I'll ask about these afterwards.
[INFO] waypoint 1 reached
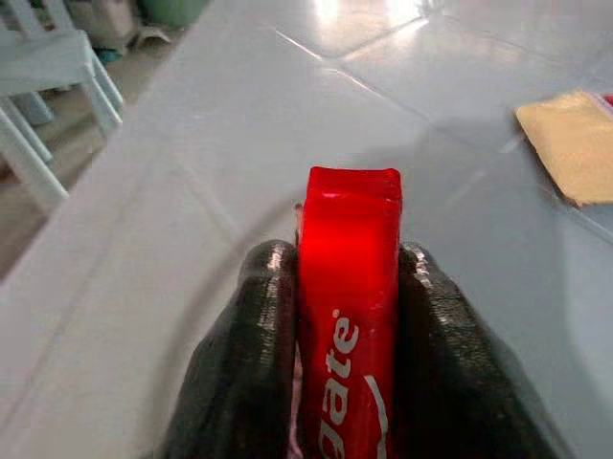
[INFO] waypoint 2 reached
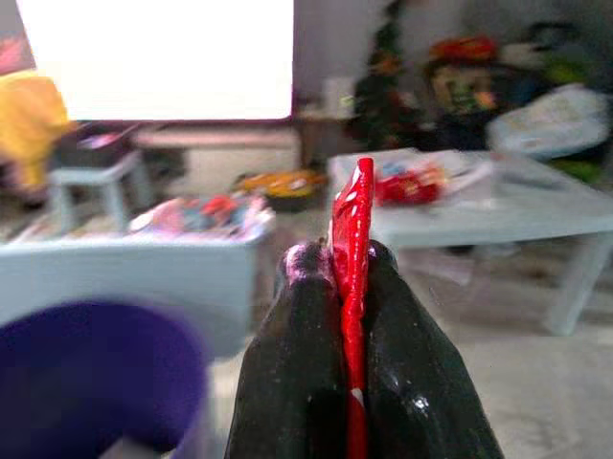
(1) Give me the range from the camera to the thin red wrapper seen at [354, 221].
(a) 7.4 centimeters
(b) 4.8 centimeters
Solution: (a) 7.4 centimeters
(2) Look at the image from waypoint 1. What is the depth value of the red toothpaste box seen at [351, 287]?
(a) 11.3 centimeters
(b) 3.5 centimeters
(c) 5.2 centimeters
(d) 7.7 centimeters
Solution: (d) 7.7 centimeters
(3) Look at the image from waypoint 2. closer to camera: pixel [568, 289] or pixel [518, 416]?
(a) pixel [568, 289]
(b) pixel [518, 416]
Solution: (b) pixel [518, 416]
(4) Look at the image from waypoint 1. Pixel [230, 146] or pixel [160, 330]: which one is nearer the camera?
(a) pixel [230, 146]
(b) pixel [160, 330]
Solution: (b) pixel [160, 330]
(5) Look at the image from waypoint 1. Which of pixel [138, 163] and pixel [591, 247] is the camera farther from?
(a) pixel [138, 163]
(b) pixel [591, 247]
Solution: (a) pixel [138, 163]
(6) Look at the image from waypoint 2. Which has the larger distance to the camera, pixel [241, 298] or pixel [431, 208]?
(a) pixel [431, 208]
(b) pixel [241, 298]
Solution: (a) pixel [431, 208]
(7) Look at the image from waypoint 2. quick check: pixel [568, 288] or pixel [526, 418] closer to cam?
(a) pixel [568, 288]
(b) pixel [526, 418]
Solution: (b) pixel [526, 418]
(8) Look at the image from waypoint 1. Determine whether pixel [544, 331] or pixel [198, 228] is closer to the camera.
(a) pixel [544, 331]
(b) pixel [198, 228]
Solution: (a) pixel [544, 331]
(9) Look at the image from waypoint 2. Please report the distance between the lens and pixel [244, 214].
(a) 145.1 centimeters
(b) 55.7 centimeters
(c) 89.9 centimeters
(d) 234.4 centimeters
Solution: (a) 145.1 centimeters
